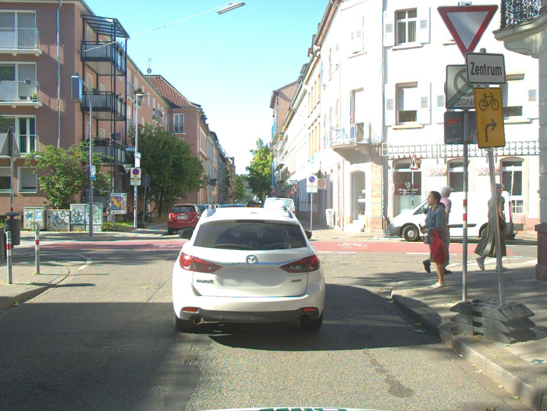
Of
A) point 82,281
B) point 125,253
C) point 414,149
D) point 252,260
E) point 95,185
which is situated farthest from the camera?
point 95,185

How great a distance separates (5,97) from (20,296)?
26346 mm

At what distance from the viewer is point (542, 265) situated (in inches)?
373

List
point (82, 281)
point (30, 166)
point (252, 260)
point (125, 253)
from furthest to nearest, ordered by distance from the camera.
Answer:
1. point (30, 166)
2. point (125, 253)
3. point (82, 281)
4. point (252, 260)

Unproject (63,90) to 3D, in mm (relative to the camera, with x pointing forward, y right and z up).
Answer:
(31076, -11842, 6171)

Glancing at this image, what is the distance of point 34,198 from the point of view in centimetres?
3105

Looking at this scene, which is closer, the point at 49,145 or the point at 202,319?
the point at 202,319

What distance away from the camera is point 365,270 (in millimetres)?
12495

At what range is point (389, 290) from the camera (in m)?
9.86

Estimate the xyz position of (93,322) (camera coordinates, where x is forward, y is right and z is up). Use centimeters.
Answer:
(718, -234, -145)

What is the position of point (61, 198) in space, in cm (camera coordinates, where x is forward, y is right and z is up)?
(2899, -1115, 35)

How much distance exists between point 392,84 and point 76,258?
1854 cm

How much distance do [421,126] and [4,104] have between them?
2238cm

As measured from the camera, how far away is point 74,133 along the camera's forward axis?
1226 inches

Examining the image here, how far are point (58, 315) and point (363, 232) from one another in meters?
21.3

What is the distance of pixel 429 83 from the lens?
26.8 m

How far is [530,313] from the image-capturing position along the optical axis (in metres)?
6.90

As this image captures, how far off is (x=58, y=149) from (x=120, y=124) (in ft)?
36.6

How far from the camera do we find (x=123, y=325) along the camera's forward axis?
704 centimetres

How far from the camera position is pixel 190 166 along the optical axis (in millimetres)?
41450

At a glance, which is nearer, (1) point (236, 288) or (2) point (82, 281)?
(1) point (236, 288)

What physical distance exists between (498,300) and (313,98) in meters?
36.9

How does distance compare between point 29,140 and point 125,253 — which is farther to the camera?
point 29,140
